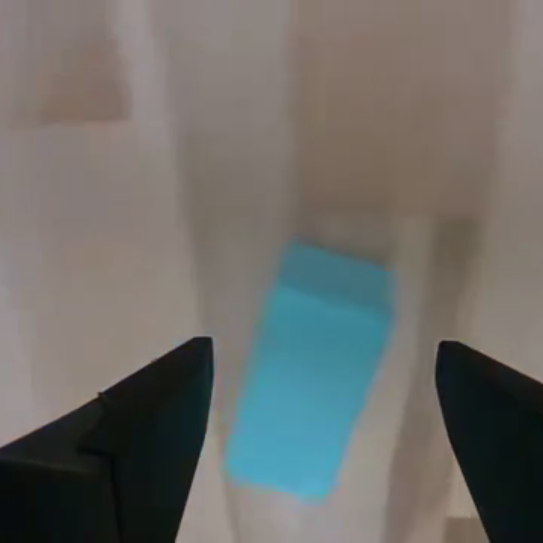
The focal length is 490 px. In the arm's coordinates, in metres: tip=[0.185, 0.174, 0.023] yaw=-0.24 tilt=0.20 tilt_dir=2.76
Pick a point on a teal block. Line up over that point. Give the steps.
Teal block: pixel (315, 370)
Going straight down, the gripper lands at: (333, 336)
Error right in the picture ≈ -0.004 m
Error up in the picture ≈ -0.010 m
Picture right, in the arm's axes = (cos(yaw), sin(yaw)) = (cos(-0.24), sin(-0.24)) = (0.971, -0.238)
Picture up, in the arm's axes = (-sin(yaw), cos(yaw)) = (0.238, 0.971)
Move = error right · picture right + error up · picture up = -0.004 · (0.971, -0.238) + (-0.010) · (0.238, 0.971) = (-0.006, -0.009) m
Goal = tip + move = (0.185, 0.174) + (-0.006, -0.009) = (0.179, 0.165) m
Distance to move = √((-0.006)² + (-0.009)²) = 0.011 m
Lined up already (within 0.02 m)? 0.011 < 0.02, so yes
